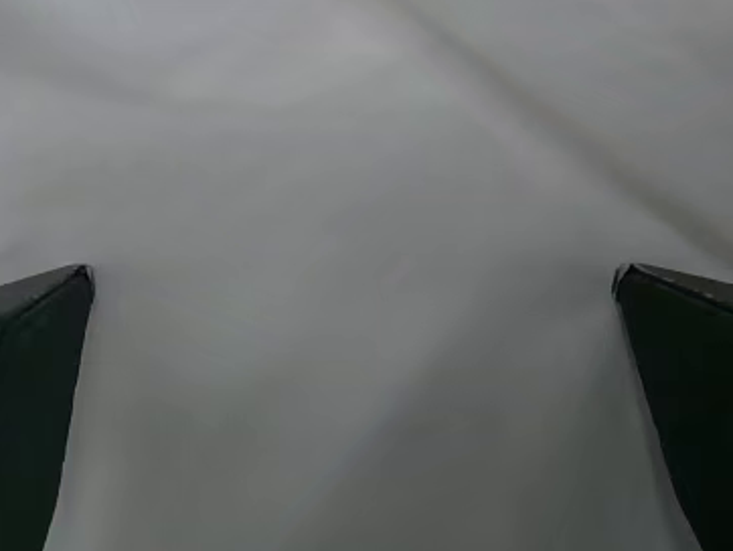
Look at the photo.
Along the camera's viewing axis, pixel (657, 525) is 3.8 in out.
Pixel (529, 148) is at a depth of 4.2 in.
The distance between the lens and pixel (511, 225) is 4.1 in.
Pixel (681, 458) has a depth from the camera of 3.5 in.
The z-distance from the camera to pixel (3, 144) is 4.1 in.
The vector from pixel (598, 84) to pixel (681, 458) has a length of 2.0 in.
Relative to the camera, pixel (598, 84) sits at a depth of 4.3 in.
